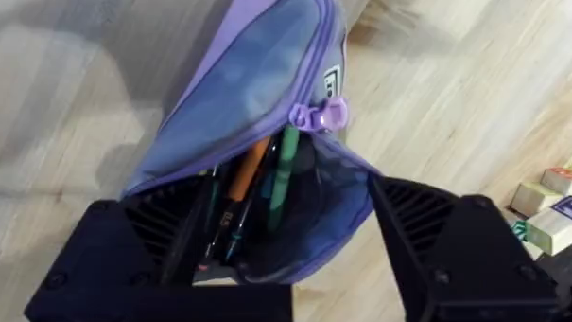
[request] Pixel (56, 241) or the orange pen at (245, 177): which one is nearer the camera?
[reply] The orange pen at (245, 177)
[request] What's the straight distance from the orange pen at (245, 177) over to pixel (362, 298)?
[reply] 24.0 centimeters
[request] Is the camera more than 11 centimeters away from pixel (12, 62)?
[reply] Yes
